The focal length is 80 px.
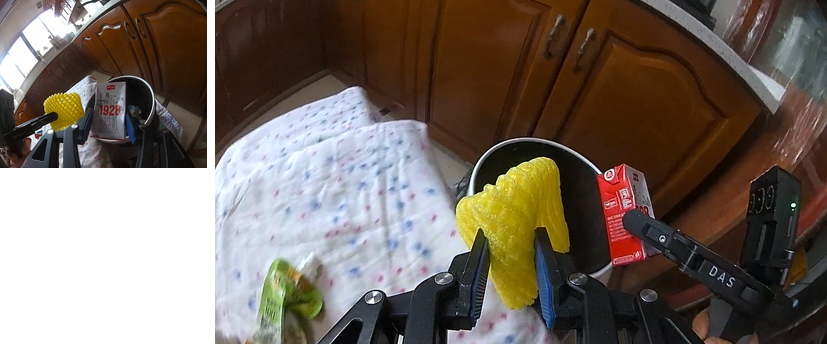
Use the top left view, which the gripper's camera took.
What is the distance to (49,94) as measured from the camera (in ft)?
4.680

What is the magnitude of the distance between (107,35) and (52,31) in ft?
6.522

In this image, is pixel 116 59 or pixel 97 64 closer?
pixel 116 59

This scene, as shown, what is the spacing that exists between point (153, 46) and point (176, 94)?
345mm

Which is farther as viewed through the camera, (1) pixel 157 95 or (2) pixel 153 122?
(1) pixel 157 95

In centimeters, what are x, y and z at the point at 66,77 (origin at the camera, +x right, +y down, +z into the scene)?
(-71.0, -12.8, 152.0)

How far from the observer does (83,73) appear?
1662 mm

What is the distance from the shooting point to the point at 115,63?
2.611 feet

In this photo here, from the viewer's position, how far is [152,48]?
34.8 cm

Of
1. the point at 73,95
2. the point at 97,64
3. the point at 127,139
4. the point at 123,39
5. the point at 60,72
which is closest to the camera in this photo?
the point at 127,139

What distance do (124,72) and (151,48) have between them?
455 mm

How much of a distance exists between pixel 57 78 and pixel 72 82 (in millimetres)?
320

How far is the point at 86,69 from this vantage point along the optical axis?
1.667 metres

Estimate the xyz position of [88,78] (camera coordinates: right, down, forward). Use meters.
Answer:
(-0.112, -0.037, 0.625)

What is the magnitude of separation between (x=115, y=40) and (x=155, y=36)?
0.298m

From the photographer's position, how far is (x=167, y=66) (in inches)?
13.50

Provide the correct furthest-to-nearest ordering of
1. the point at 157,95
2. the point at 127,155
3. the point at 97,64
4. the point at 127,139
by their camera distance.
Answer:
the point at 97,64 → the point at 157,95 → the point at 127,155 → the point at 127,139

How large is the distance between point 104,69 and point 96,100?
1.104 m

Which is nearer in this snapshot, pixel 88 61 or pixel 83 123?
pixel 83 123

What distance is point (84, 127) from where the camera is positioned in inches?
3.03

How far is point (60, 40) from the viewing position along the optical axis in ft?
4.981

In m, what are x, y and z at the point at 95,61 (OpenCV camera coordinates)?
(-0.113, -0.325, 1.188)

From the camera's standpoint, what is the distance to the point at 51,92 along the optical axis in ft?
4.698
